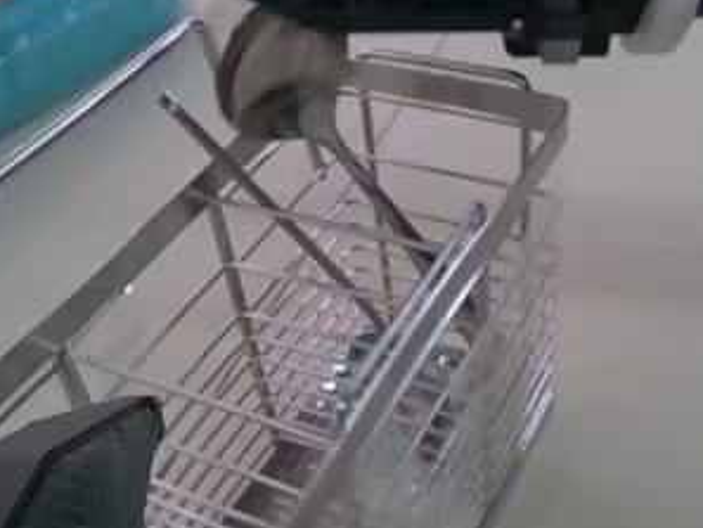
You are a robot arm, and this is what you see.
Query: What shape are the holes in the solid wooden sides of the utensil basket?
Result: The sides are metal wire, not wood.
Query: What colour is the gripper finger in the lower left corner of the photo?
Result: The gripper finger there is black or dark grey.
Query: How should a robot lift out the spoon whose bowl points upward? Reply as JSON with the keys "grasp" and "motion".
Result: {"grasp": "pinch it firmly by the bowl or the upper part of the handle", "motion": "pull upward along the handle, keeping clear of the rim and the other utensils"}
Query: Can you tell me whether the point at <342, 477> or the spot at pixel <271, 67> is closer to the camera?
Result: The point at <342, 477>.
Query: In three-dimensional space, how far apart are the point at <86, 313> and the spot at pixel <271, 67>?
Result: Roughly 75 millimeters.
